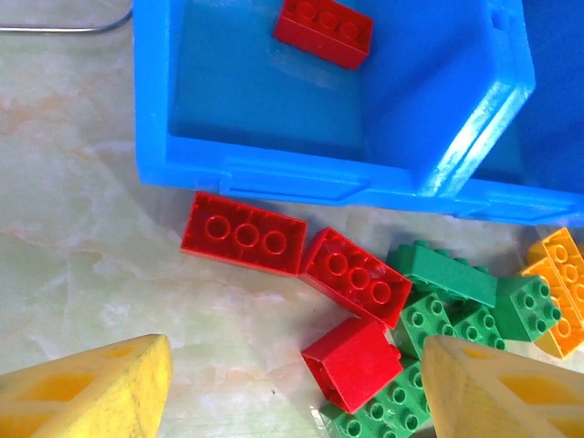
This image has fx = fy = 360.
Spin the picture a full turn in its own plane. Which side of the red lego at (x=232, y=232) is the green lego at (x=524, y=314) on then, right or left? right
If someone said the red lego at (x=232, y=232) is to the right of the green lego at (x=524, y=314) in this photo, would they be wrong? yes
